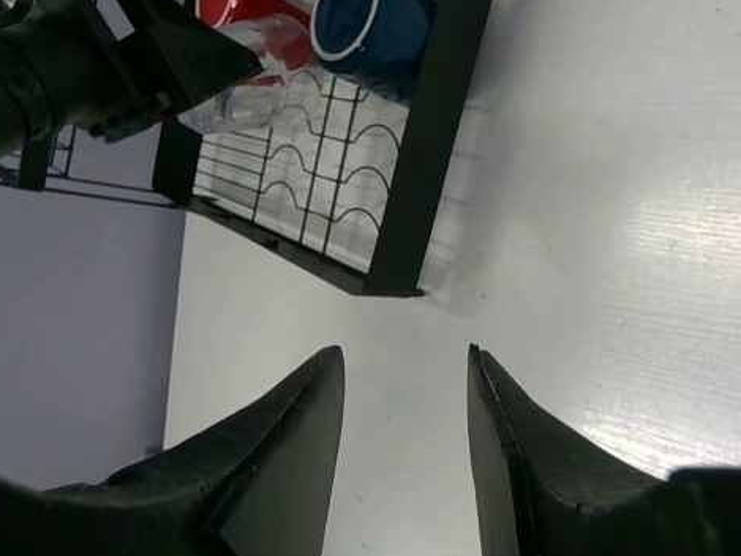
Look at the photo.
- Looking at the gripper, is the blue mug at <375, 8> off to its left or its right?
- I'm going with left.
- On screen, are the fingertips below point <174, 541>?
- No.
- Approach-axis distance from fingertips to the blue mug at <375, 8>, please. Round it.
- Estimated 30 centimetres.
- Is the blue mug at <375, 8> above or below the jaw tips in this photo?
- The blue mug at <375, 8> appears above the jaw tips in the photo.
